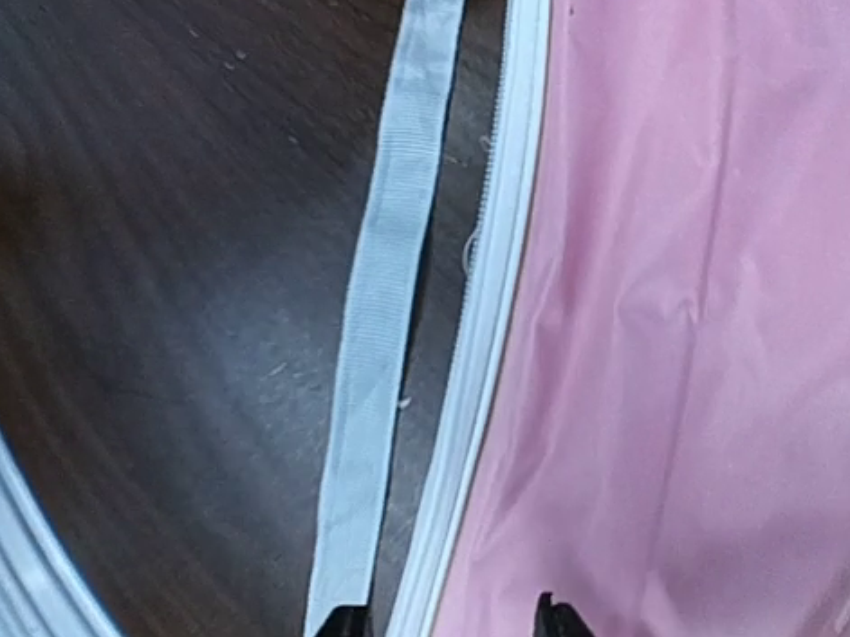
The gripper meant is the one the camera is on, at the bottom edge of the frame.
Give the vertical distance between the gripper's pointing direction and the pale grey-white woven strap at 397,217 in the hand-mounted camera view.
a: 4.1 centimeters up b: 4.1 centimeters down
a
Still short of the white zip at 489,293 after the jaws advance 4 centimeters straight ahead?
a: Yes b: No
a
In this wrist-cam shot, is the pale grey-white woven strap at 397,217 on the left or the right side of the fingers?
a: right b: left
b
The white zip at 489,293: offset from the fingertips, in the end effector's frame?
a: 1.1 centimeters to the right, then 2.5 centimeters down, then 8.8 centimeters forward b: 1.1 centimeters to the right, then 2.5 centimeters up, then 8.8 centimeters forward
b
